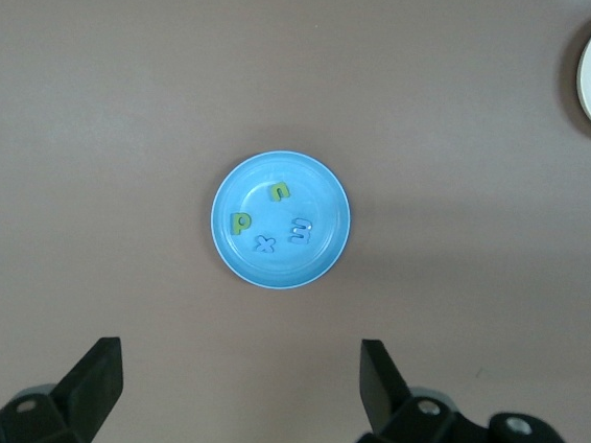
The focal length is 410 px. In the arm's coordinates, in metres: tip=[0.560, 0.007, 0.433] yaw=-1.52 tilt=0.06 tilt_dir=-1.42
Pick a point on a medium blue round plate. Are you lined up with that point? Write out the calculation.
Medium blue round plate: at (331, 252)
Going straight down, the gripper lands at: (241, 228)
Offset right in the image ≈ 0.131 m
Offset up in the image ≈ -0.038 m
Image right, in the arm's axes = (cos(yaw), sin(yaw)) = (cos(-1.52), sin(-1.52)) = (0.051, -0.999)
Image up, in the arm's axes = (-sin(yaw), cos(yaw)) = (0.999, 0.051)
Move = offset right × image right + offset up × image up = 0.131 × (0.051, -0.999) + (-0.038) × (0.999, 0.051) = (-0.031, -0.133) m
Goal = tip + move = (0.560, 0.007) + (-0.031, -0.133) = (0.529, -0.126) m
Length of the move = √((-0.031)² + (-0.133)²) = 0.137 m
Lined up (within 0.02 m)? 0.137 ≥ 0.02, so no
